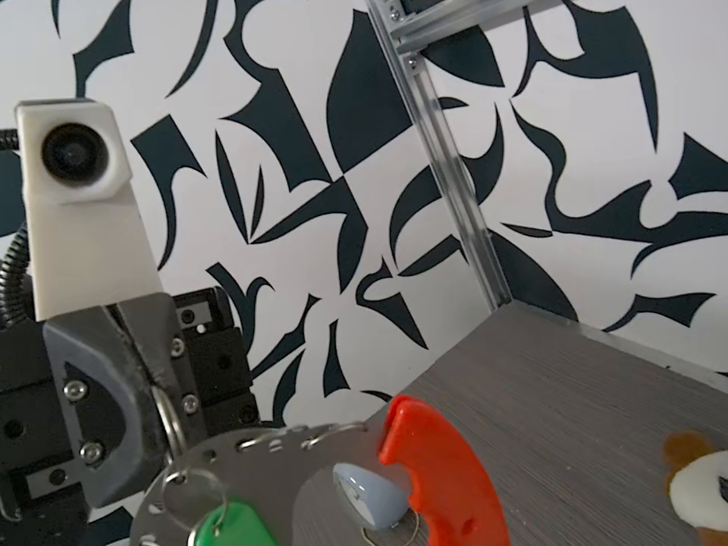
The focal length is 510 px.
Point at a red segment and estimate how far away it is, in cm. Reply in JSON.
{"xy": [446, 518], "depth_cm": 12.8}
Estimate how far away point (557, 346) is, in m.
0.671
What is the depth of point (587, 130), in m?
0.534
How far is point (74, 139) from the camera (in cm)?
18.5
